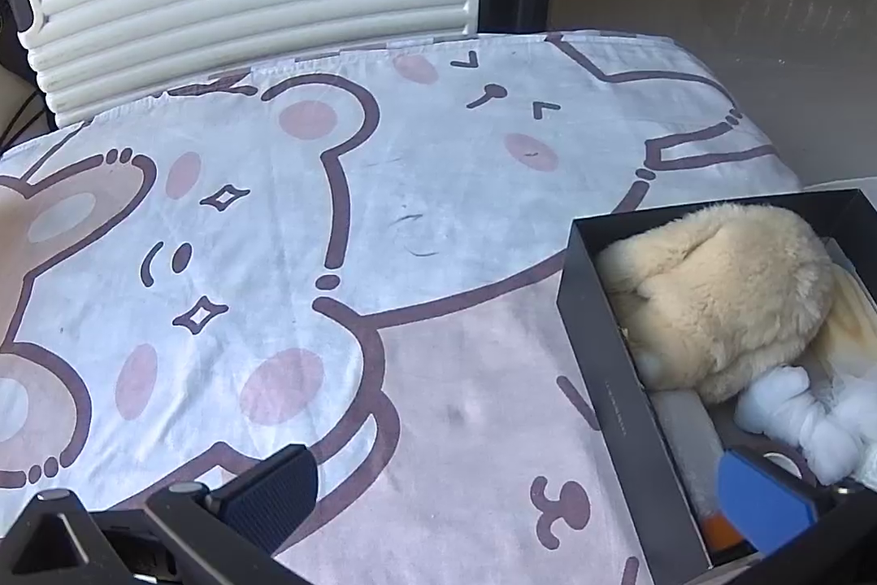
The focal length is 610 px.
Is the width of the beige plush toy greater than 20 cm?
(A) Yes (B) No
(B)
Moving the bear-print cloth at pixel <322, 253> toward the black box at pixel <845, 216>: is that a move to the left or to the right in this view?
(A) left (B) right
(B)
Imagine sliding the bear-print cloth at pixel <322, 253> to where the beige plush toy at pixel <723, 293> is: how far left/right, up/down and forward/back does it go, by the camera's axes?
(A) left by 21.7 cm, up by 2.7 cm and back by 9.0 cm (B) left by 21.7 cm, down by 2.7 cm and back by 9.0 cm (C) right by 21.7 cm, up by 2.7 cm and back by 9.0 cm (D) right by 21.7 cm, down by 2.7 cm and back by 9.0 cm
(D)
